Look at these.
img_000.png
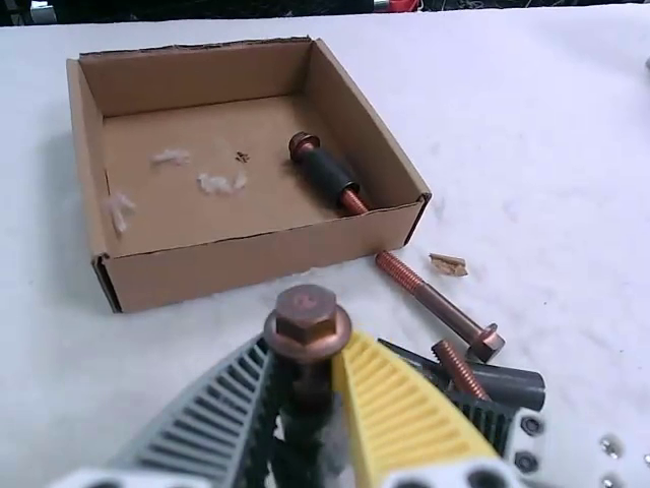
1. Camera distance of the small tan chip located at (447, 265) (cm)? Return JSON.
{"result_cm": 25.1}
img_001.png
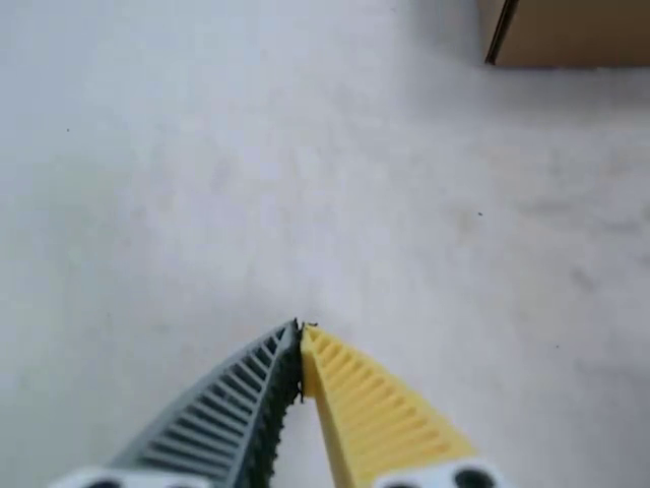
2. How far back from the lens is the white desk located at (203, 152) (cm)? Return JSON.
{"result_cm": 19.6}
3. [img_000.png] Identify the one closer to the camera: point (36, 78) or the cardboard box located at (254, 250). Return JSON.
{"result": "cardboard box located at (254, 250)"}
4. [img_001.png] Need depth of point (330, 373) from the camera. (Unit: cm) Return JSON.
{"result_cm": 10.9}
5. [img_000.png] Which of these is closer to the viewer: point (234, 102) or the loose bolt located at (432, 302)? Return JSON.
{"result": "loose bolt located at (432, 302)"}
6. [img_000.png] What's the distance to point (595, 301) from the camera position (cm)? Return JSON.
{"result_cm": 24.4}
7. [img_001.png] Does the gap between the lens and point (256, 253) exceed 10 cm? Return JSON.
{"result": true}
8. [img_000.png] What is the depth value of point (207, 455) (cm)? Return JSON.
{"result_cm": 8.1}
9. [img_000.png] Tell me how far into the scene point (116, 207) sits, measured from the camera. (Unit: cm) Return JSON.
{"result_cm": 25.3}
